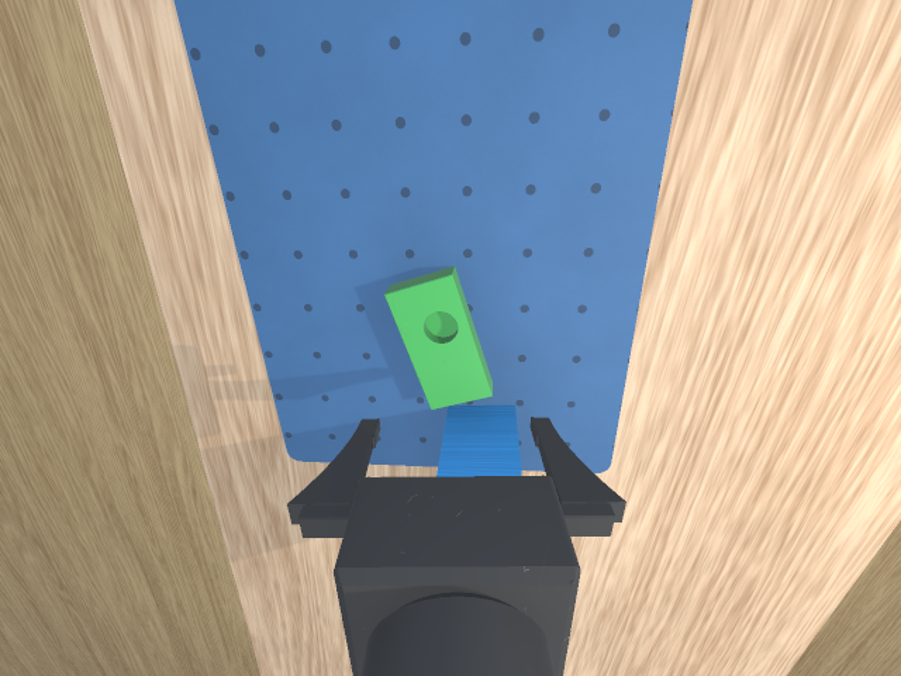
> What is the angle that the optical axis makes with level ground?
about 64°
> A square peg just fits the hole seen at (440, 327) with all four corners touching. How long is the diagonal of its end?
about 0.8 inches
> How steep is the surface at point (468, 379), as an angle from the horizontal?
about 0°
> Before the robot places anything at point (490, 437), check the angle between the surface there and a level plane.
about 90°
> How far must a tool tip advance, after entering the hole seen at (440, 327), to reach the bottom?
about 0.3 inches
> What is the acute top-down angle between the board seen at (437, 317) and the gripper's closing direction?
about 73°
